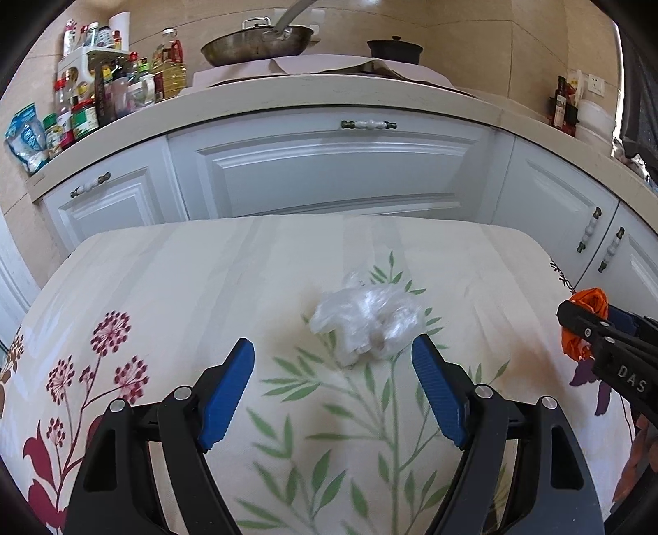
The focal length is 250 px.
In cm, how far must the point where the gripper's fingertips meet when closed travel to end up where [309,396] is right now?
4.2

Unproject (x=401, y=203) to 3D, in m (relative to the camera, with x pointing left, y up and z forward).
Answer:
(-0.176, 0.187, 0.605)

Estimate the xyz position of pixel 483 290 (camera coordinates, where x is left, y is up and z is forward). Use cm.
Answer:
(-14.2, -1.3, 20.8)

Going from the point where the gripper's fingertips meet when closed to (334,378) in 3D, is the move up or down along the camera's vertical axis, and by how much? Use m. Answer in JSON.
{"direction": "down", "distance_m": 0.030}

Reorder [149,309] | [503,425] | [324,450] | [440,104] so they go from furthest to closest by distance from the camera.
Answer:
[440,104] > [149,309] > [324,450] > [503,425]

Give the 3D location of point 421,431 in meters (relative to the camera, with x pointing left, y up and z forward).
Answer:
(-0.053, -0.092, 0.122)

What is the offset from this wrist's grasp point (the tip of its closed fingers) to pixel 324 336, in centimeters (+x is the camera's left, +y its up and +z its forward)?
(0.5, -0.7, 4.5)

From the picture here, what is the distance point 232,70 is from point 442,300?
2.059ft

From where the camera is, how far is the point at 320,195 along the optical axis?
528 millimetres

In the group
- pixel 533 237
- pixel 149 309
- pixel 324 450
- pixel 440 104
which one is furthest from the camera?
pixel 533 237

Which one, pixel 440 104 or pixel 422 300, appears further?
pixel 440 104

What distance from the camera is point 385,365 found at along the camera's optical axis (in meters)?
0.158

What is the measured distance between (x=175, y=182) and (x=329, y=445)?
50.3 centimetres

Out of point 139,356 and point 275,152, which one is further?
point 275,152

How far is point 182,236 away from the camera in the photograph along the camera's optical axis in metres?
0.274

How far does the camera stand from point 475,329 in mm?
177

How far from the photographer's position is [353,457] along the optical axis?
0.370ft

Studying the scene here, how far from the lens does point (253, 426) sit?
12.4cm

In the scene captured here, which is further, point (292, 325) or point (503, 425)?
point (292, 325)

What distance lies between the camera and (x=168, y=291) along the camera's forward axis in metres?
0.205

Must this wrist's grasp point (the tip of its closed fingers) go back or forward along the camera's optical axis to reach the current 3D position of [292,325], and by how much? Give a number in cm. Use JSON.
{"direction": "forward", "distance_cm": 5.1}

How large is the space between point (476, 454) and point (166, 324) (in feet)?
0.726

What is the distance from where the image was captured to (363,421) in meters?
0.129

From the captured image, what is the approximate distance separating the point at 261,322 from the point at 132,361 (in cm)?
11.8

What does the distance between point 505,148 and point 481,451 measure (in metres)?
0.758

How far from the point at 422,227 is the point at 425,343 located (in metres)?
0.212

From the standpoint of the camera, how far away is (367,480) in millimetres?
102
